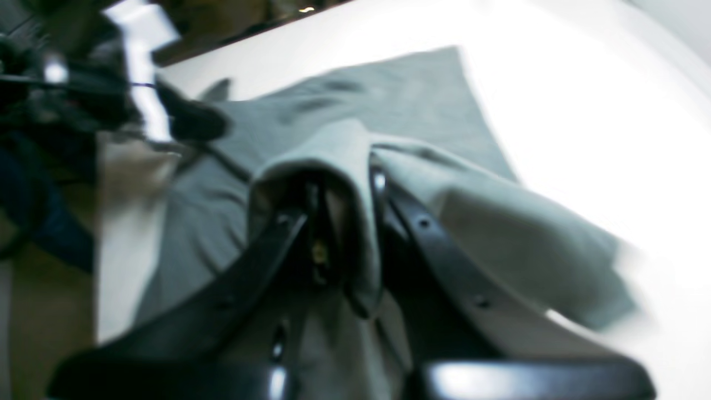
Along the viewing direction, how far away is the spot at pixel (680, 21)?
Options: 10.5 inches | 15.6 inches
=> 15.6 inches
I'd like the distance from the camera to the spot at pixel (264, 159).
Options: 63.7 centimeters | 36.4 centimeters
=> 36.4 centimeters
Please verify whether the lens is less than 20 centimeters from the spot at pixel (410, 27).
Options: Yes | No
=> No
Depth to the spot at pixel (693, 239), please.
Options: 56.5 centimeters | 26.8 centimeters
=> 26.8 centimeters
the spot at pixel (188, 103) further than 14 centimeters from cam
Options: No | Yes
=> Yes
